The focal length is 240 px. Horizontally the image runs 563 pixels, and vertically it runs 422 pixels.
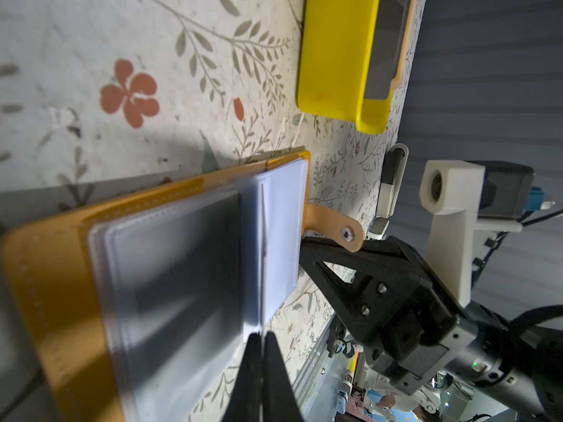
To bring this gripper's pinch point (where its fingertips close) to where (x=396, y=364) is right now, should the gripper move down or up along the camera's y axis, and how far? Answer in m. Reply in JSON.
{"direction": "down", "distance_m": 0.047}

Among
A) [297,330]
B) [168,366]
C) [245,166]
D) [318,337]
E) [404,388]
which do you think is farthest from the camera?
[318,337]

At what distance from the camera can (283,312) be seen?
8.10 inches

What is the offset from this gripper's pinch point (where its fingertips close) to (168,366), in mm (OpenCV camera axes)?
(-34, 4, -7)

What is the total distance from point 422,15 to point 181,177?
0.673m

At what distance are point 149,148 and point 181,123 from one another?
1.5 centimetres

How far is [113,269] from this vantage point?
61mm

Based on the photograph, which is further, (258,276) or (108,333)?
(258,276)

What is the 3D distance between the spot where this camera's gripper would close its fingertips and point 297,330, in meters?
0.176

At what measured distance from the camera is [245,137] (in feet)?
0.373

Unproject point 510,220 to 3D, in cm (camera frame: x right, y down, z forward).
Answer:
(13.8, 0.5, 15.8)

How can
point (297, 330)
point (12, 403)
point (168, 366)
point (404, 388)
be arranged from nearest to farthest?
point (12, 403)
point (168, 366)
point (404, 388)
point (297, 330)

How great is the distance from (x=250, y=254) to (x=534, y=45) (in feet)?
2.355

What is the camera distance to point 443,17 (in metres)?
0.564

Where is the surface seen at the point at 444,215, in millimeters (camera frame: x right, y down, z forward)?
(112, 3, 176)

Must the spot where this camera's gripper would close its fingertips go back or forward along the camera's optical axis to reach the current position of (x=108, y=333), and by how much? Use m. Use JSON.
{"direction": "back", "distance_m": 0.029}

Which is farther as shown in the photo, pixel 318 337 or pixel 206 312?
pixel 318 337

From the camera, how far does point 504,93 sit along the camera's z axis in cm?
54.4

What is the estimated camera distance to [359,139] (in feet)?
0.990

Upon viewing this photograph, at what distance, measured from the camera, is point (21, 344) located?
5.4 cm

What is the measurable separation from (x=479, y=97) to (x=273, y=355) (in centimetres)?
70.8

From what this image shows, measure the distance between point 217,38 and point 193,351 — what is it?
0.385 feet

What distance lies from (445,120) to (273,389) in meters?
0.706

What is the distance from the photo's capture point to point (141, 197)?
7.0 cm

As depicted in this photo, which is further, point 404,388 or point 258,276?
point 404,388

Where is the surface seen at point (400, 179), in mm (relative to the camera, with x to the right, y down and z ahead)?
(255, -63, 543)

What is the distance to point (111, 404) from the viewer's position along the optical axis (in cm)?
6.9
